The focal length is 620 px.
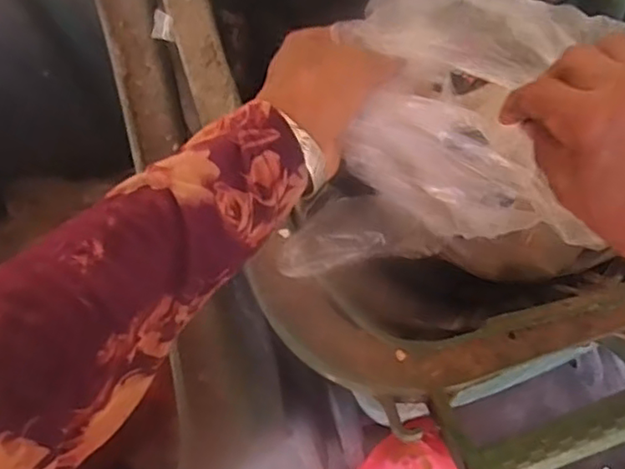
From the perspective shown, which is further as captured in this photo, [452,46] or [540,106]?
[452,46]

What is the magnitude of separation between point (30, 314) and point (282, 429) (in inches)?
38.58

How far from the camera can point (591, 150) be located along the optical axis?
0.28m

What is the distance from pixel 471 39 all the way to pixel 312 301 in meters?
0.19

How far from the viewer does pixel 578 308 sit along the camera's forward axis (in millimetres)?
387

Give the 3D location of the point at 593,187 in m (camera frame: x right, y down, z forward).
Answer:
(0.135, -0.023, 0.288)

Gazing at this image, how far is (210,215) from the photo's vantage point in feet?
1.03

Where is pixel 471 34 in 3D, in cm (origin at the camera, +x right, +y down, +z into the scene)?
(9.9, -12.2, 38.7)

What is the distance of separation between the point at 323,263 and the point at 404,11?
0.16 m

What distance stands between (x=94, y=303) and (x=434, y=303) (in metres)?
0.34

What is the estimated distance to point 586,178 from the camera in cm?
29.1

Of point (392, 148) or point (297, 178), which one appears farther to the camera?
point (392, 148)

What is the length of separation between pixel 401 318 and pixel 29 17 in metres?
0.53

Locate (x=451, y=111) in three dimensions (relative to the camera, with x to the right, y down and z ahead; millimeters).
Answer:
(84, -73, 372)

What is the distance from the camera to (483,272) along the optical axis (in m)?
0.47

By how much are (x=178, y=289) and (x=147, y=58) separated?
27.2 cm

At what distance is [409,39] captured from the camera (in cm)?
39.3

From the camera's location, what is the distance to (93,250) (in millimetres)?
289

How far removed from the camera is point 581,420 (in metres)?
0.33

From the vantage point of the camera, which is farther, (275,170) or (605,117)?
(275,170)

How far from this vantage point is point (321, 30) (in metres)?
0.38

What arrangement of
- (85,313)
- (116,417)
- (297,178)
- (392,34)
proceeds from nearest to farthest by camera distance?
(85,313) < (116,417) < (297,178) < (392,34)

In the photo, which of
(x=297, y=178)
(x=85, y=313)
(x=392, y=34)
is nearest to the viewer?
(x=85, y=313)
